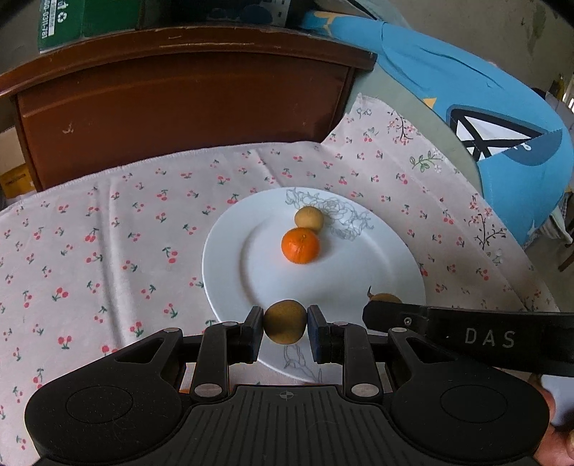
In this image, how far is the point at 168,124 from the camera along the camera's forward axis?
0.873 ft

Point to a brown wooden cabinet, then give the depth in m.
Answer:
[179, 97], 0.246 m

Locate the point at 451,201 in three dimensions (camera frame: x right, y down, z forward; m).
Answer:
(0.187, -0.054, 0.263)

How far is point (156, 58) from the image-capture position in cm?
19.6

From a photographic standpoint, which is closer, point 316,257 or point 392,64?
point 316,257

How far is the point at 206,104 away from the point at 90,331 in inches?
10.36

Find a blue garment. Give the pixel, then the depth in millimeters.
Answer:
(484, 108), 195 millimeters

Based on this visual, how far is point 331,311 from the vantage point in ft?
0.684

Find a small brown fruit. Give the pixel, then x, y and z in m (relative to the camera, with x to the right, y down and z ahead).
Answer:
(309, 219), at (0.019, -0.026, 0.241)

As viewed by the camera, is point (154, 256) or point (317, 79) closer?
point (154, 256)

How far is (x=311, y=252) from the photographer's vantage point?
0.221 m

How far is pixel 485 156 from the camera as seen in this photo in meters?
0.212

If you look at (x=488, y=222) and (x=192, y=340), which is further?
(x=488, y=222)

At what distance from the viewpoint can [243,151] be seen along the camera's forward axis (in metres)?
0.328

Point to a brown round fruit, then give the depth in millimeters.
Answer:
(285, 326), 139 millimeters

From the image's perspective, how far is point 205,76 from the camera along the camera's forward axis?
24.1 cm

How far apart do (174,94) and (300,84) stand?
6.28 inches

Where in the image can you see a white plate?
(387, 251)

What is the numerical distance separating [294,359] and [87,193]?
272 millimetres

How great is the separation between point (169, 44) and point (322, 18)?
328 millimetres

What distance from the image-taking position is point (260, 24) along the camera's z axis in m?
0.344

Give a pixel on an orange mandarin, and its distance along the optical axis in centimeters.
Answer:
(300, 246), 21.8 centimeters

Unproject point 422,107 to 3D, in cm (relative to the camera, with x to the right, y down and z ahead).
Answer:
(16.3, -17.1, 26.3)
